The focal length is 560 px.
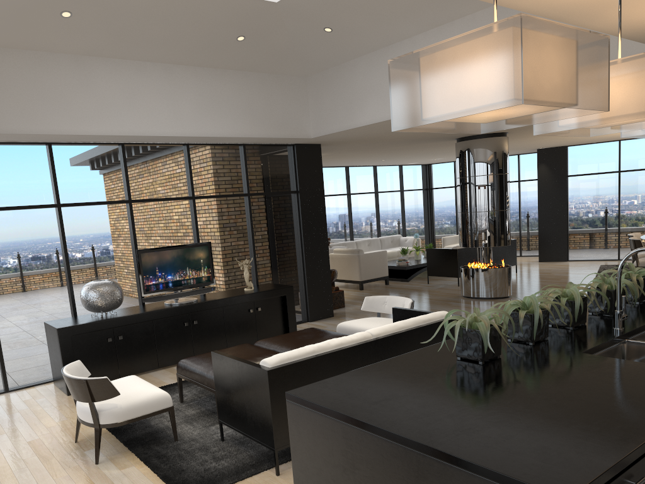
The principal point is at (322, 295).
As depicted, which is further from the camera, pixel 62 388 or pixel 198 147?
pixel 198 147

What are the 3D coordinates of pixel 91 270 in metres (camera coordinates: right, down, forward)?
(-2.81, -0.30, 6.74)

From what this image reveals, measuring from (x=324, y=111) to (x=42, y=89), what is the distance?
3.44m

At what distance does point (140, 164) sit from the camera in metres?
7.02

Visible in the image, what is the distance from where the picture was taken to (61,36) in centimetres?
550

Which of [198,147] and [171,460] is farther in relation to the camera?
[198,147]

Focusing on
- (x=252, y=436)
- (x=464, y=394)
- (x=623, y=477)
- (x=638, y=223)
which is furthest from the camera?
(x=638, y=223)

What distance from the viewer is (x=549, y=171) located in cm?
1331

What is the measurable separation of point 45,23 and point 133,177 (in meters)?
2.06

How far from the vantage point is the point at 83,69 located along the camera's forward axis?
5912mm

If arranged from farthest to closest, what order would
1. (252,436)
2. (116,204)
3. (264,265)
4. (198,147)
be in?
1. (264,265)
2. (198,147)
3. (116,204)
4. (252,436)

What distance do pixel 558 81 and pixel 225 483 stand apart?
3.09 m

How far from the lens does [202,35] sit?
20.0 feet

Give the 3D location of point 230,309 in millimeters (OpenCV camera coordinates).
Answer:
(-1190, 178, 7170)

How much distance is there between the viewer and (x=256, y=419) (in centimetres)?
389

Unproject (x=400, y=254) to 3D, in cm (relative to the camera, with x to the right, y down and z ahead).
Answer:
(202, -106, 1431)

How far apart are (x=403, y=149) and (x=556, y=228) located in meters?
5.15

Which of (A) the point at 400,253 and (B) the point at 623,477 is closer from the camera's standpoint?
(B) the point at 623,477

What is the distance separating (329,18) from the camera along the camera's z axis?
19.7 ft

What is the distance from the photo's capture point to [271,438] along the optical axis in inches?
148

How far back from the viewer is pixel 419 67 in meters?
1.92

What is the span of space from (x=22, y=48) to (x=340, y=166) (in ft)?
30.2

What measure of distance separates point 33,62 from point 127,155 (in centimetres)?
152
